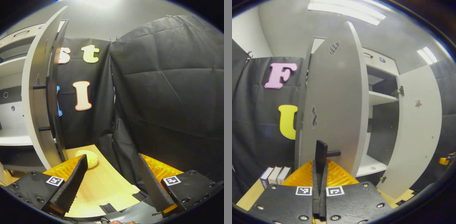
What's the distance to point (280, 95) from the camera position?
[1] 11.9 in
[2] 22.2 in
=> 2
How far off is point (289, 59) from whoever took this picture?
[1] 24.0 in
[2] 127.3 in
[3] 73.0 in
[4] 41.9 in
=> 1
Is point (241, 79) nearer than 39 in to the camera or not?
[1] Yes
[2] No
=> 1
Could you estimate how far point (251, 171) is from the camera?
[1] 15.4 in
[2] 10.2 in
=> 1
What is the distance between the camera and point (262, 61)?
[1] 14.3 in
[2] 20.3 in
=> 2
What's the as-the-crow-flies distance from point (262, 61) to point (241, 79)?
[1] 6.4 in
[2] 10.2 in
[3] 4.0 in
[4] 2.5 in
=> 2
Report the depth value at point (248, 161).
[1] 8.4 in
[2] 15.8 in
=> 2
